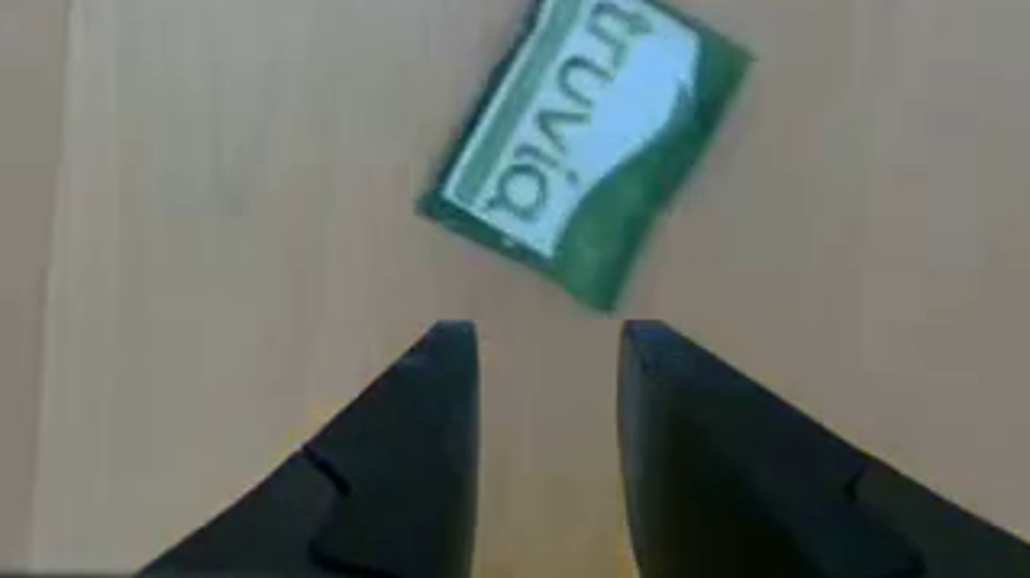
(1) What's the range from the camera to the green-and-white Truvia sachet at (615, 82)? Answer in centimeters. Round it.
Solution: roughly 18 centimeters
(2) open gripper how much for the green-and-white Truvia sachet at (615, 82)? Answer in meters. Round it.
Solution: roughly 0.04 meters
